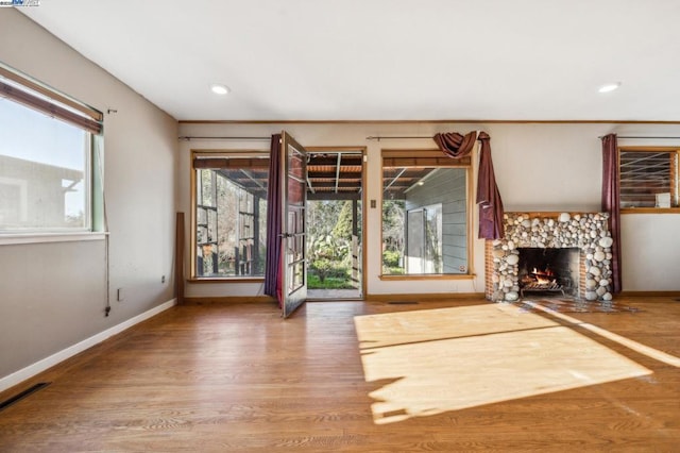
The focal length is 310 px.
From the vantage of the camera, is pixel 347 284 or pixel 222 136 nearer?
pixel 222 136

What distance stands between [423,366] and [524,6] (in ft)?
8.42

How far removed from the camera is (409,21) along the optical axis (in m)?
2.21

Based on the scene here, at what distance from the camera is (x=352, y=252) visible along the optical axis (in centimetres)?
657

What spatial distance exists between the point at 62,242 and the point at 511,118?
5039 mm

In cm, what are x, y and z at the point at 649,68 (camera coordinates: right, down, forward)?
(287, -146, 288)

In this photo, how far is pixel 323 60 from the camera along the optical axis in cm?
271

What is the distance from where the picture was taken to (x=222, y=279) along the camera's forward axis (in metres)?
4.26

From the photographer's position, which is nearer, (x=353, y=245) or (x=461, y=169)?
(x=461, y=169)

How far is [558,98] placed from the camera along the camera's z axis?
139 inches

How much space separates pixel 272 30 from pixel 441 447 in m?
2.82

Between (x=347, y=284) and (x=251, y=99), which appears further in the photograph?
(x=347, y=284)

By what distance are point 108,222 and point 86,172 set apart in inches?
18.8

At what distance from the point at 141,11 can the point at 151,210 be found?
84.0 inches

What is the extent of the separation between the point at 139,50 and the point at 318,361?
2.90 metres

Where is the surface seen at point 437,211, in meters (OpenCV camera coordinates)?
(1.53, -0.24, 4.90)

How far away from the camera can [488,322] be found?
3.27 meters

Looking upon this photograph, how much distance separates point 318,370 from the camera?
2.23m

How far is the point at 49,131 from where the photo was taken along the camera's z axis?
2389 mm

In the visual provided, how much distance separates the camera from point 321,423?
1.64m

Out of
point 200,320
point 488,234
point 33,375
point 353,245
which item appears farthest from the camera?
point 353,245

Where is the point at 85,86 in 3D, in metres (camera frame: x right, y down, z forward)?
(-2.19, -1.20, 2.67)

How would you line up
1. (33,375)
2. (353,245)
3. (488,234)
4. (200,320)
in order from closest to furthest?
(33,375) → (200,320) → (488,234) → (353,245)
